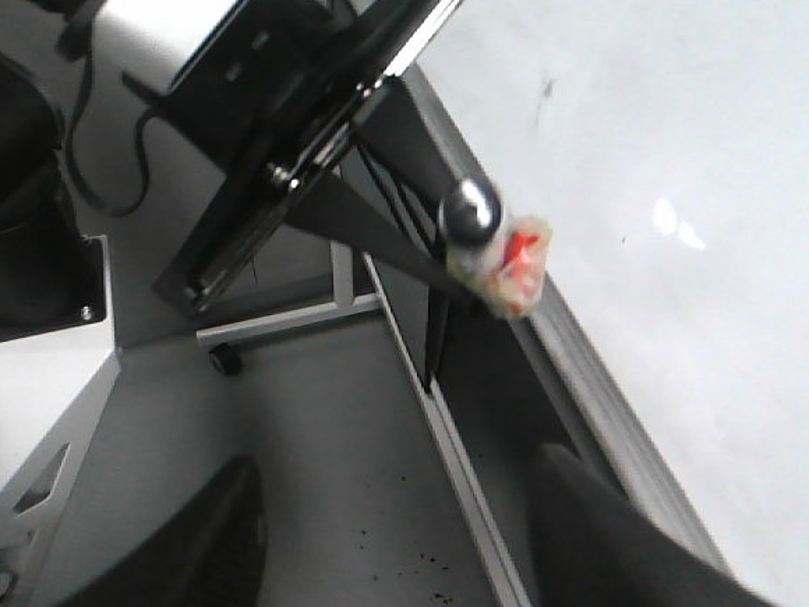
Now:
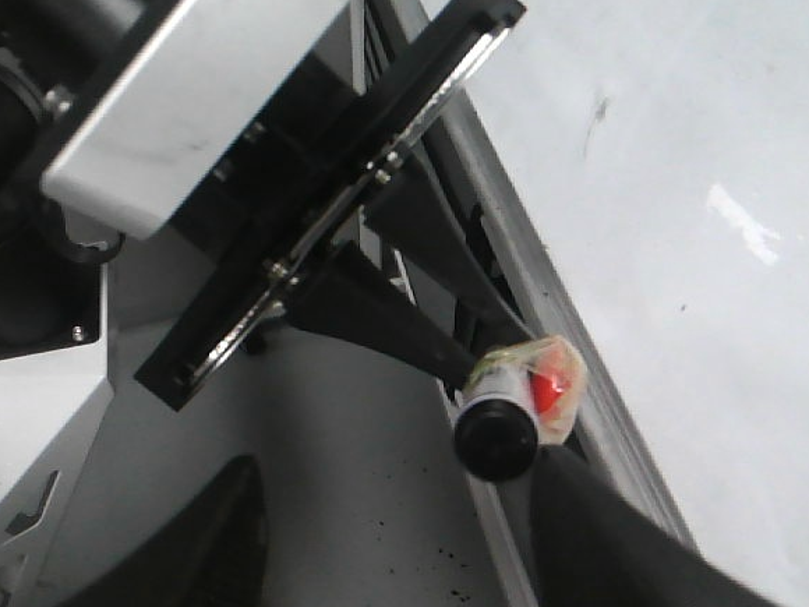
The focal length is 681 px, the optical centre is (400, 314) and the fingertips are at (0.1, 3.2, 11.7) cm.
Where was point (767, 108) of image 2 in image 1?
[681, 72]
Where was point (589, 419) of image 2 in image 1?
[551, 342]
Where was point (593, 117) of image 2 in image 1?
[542, 95]
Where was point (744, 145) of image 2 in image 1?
[664, 104]
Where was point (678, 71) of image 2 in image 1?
[609, 51]
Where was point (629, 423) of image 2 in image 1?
[585, 341]
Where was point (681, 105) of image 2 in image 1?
[613, 78]
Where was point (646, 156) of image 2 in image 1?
[587, 122]
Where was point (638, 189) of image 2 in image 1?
[581, 149]
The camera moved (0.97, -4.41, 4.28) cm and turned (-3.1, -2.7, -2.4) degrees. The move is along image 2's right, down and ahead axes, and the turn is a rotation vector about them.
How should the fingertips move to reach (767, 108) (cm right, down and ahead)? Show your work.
Same point in image 1: (681, 72)
Lens distortion: small
With the camera's turn undone = (681, 72) rotated by (3.1, 2.7, 2.4) degrees = (737, 37)
Disparity in y = 37 - 108 = -71 px
Pixels from centre = 37 - 314 = -277 px
Depth = (focal length × move down - pixels from centre × move ahead) / disparity = (681 × (-4.41) - (-277) × 4.28) / (-71) = (-3003.21 - (-1185.56)) / (-71) = -1817.65 / (-71) = 25.6 cm
Right of the camera ≈ 13.7 cm
Down from the camera ≈ -7.6 cm
Offset = (right, down, depth) - fingertips = (13.7, -7.6, 25.6) - (0.1, 3.2, 11.7) = (13.6, -10.8, 13.9) cm
Between the fingers? no
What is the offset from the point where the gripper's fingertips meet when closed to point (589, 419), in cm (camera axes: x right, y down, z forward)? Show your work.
Same point in image 1: (551, 342)
Lens distortion: small
With the camera's turn undone = (551, 342) rotated by (3.1, 2.7, 2.4) degrees = (584, 312)
Disparity in y = 312 - 419 = -107 px
Pixels from centre = 312 - 314 = -2 px
Depth = (focal length × move down - pixels from centre × move ahead) / disparity = (681 × (-4.41) - (-2) × 4.28) / (-107) = (-3003.21 - (-8.56)) / (-107) = -2994.65 / (-107) = 28.0 cm
Right of the camera = (x - centre x) × depth / focal length = (589 - 400) × 28.0 / 681 = 7.8 cm
Down from the camera = (y - centre y) × depth / focal length = (419 - 314) × 28.0 / 681 = 4.3 cm
Offset = (right, down, depth) - fingertips = (7.8, 4.3, 28.0) - (0.1, 3.2, 11.7) = (7.7, 1.1, 16.3) cm
Between the fingers? no
